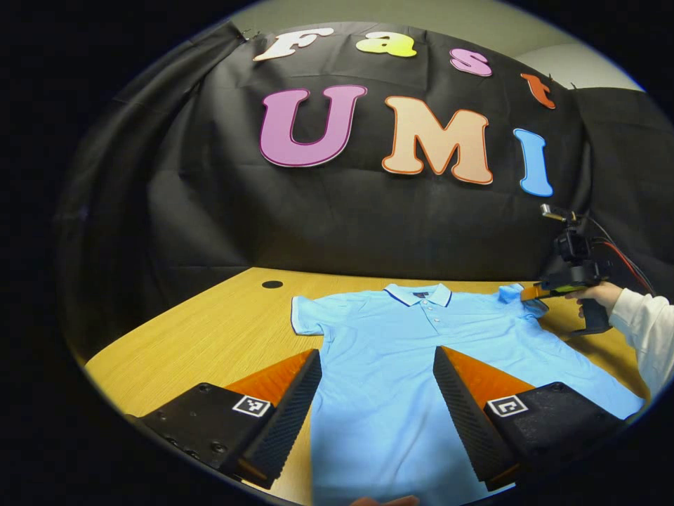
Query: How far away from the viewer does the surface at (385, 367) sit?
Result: about 24.1 cm
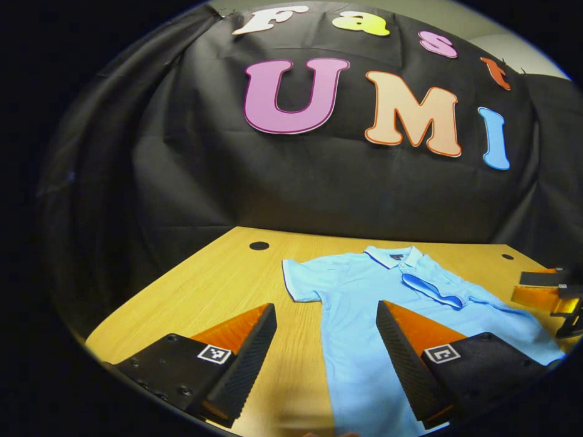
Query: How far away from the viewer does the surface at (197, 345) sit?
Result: about 7.1 cm
